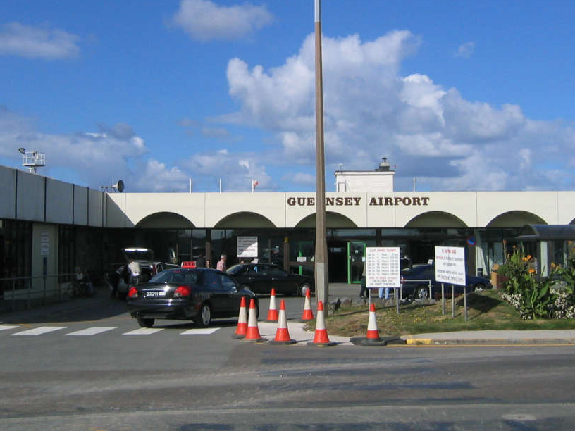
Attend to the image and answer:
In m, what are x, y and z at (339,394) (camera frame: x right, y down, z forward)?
(0.64, 2.23, 9.83)

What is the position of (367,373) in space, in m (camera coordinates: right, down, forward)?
(1.17, 2.31, 11.54)

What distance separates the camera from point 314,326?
1973 centimetres

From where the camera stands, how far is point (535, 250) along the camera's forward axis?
863 inches

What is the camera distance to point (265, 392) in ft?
32.9

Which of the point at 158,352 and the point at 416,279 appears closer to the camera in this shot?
the point at 158,352

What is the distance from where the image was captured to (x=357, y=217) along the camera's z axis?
3897 cm

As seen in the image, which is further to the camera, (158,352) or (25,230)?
(25,230)

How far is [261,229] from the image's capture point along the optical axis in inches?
1603

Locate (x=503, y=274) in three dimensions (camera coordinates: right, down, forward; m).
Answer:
(5.61, 1.52, 20.44)

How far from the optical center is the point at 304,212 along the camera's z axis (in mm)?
39084

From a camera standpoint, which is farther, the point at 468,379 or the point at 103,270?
the point at 103,270

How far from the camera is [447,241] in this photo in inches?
1586

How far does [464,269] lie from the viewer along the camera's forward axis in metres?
18.4

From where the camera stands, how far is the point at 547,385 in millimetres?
10376

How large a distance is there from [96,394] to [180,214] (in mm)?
29873

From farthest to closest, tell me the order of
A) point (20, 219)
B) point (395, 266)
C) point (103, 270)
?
point (103, 270), point (20, 219), point (395, 266)

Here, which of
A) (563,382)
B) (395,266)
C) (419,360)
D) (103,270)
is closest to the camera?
(563,382)

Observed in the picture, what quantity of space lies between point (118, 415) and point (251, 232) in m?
32.3

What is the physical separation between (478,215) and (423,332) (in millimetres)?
22739

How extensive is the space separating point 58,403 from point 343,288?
3008 cm

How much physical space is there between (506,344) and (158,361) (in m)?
6.81

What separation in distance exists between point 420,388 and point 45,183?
77.6 ft
